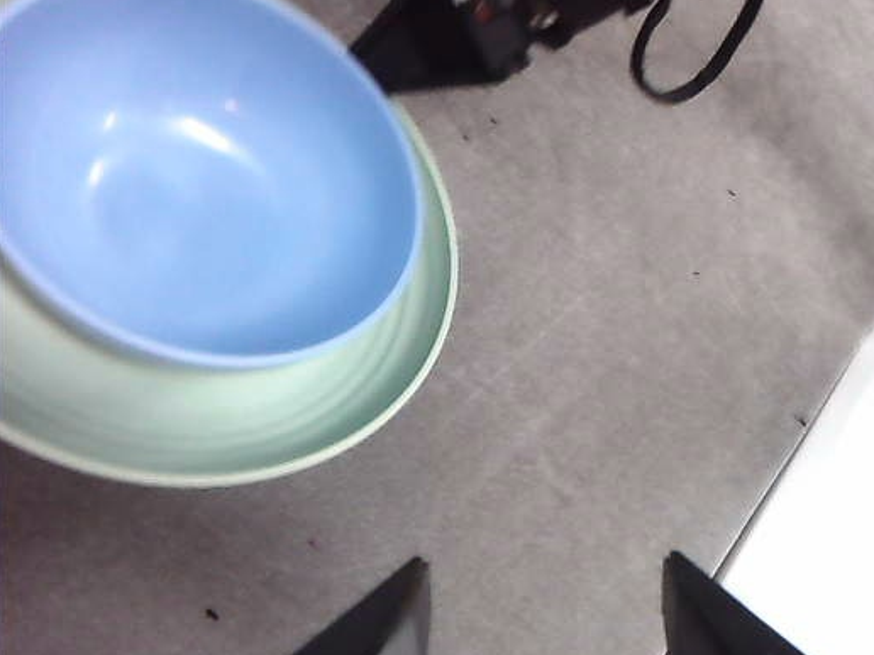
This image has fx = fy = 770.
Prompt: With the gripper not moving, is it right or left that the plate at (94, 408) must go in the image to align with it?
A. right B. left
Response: A.

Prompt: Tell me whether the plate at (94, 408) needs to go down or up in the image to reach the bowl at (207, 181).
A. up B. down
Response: A.

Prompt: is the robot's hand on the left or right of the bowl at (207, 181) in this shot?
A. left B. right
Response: B.

